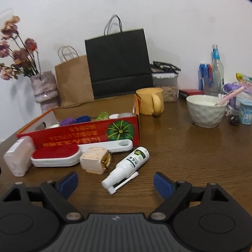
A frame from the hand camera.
The white spray bottle at pixel x=128, y=167 is at a depth of 21.8cm.
The distance between the lens and the white bowl at pixel x=206, y=110 is 31.3cm.
Going straight from the white bowl at pixel x=206, y=110 to the spot at pixel x=163, y=161 covers 17.5cm.
Between the yellow mug at pixel x=151, y=101 and the red-and-white lint brush at pixel x=56, y=157, the one more in the foreground is the red-and-white lint brush.
From where the picture was taken, the beige plug adapter at pixel x=96, y=160 is about 23.3cm away.
The camera is separated from the red cardboard box at pixel x=85, y=136 by 30.4cm.
From the lens, the spot at pixel x=67, y=85 is about 65.7cm away.
In this photo, of the spot at pixel x=209, y=162 and the spot at pixel x=223, y=90, the more distant one is the spot at pixel x=223, y=90.
